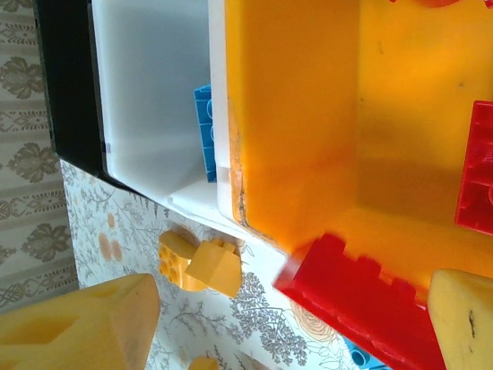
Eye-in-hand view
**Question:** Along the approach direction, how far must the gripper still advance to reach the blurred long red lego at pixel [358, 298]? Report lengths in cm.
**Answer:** Roughly 2.3 cm ahead of the tips.

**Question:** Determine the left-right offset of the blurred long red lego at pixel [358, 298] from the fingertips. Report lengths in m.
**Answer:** Maybe 0.024 m right.

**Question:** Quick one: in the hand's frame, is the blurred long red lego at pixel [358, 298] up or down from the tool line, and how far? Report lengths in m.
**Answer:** It's 0.029 m down in the gripper's frame.

